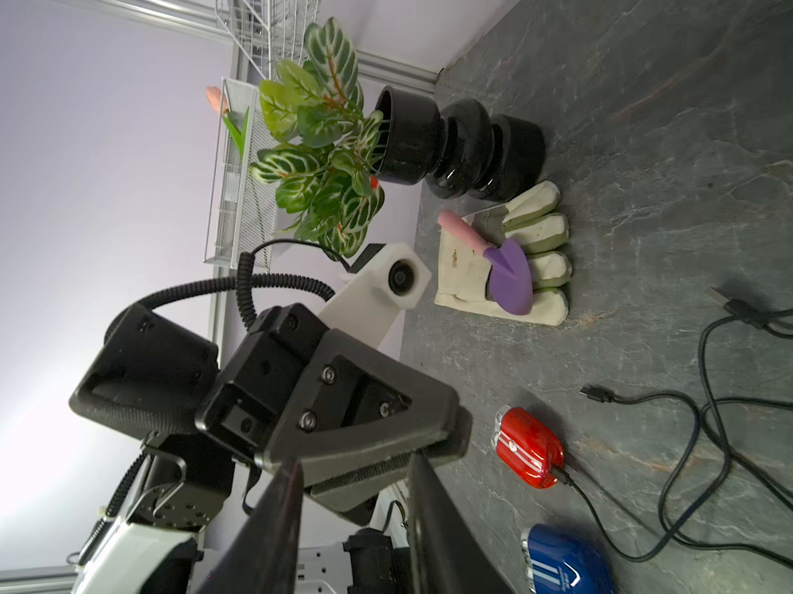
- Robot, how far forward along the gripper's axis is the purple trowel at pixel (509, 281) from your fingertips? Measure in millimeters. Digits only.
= 284
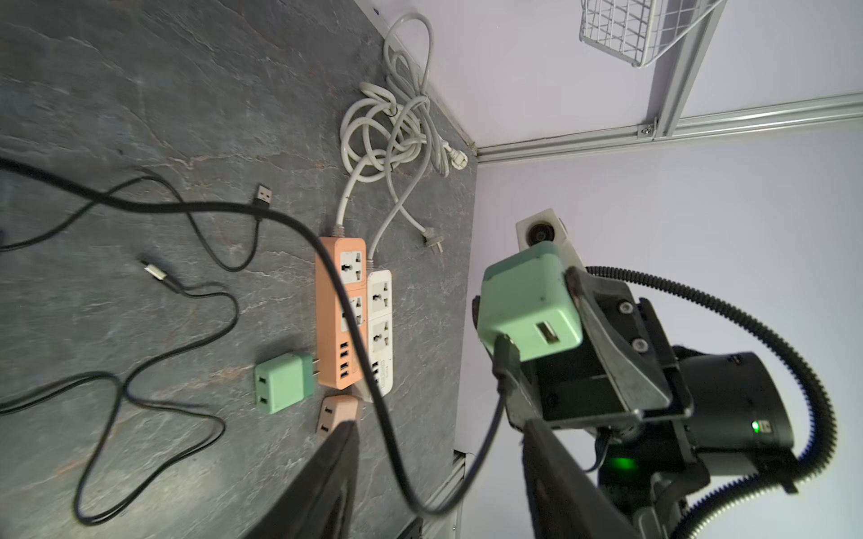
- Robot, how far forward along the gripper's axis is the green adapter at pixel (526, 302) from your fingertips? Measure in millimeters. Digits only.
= 38
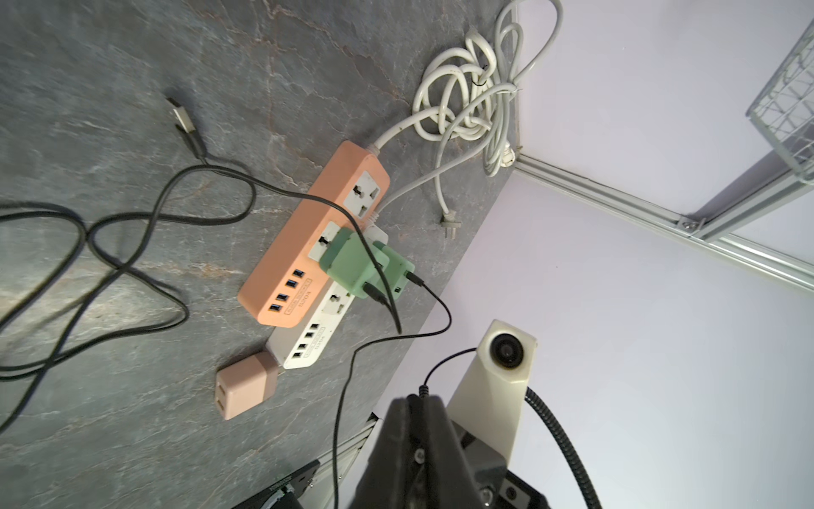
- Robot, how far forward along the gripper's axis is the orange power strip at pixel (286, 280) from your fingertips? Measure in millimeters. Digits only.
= 133
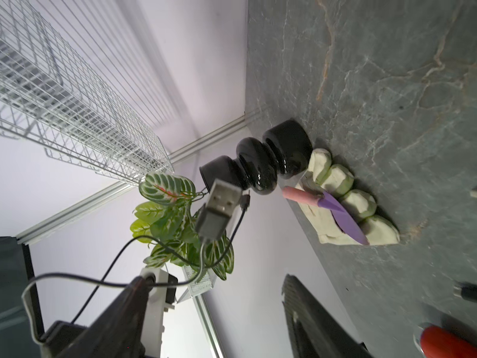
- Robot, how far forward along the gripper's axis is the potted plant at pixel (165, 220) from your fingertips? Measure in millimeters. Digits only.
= 174
